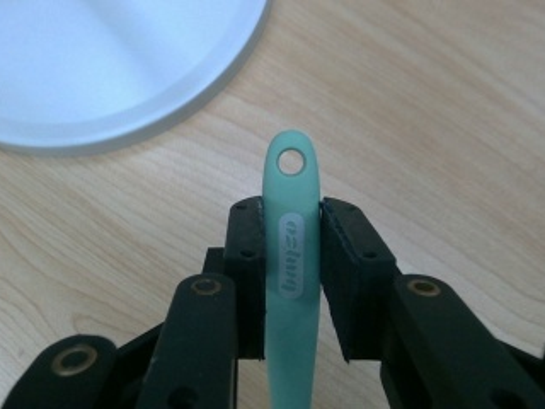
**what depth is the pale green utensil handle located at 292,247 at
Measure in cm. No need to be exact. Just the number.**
10

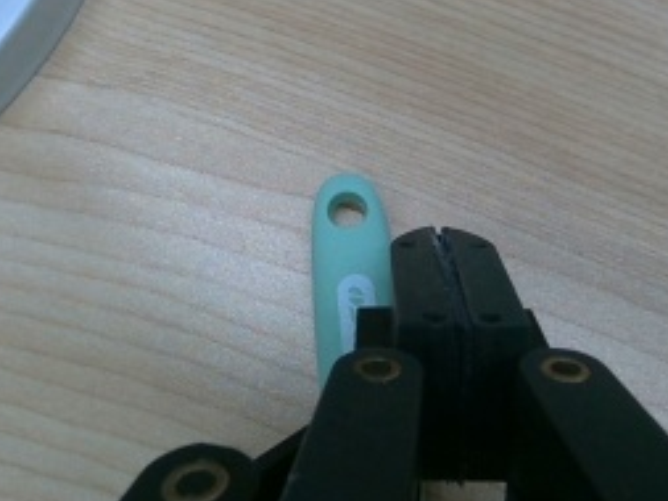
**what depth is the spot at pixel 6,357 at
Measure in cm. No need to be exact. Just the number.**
12

